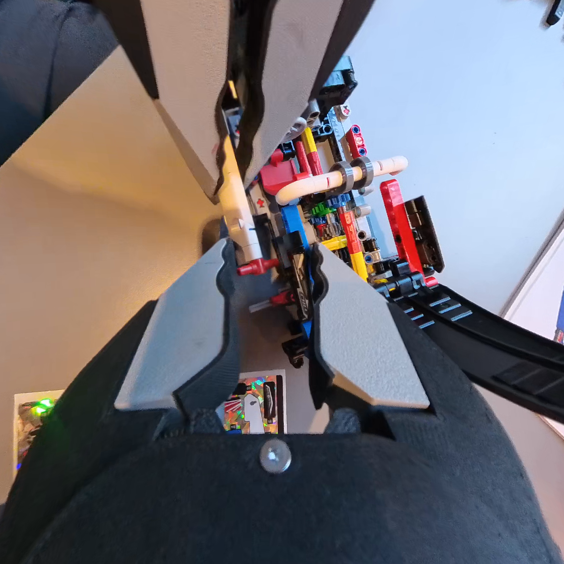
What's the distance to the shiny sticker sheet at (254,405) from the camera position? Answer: 18.7 cm
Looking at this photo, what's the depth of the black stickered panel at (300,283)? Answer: 14.6 cm
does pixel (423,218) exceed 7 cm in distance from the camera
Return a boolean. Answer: true
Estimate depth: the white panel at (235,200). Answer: 13.6 cm
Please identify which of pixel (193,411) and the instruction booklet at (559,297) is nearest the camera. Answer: pixel (193,411)
